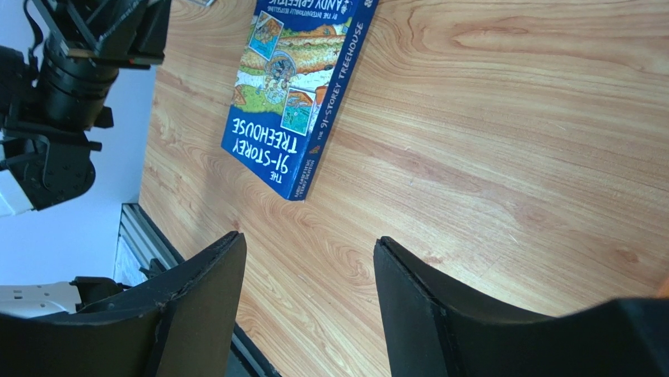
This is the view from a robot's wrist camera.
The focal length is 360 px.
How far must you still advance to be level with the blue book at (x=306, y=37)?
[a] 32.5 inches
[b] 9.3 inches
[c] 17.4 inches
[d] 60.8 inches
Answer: b
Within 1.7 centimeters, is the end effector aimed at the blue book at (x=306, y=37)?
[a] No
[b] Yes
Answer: a
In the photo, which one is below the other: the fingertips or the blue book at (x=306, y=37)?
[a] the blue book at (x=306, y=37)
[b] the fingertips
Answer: b
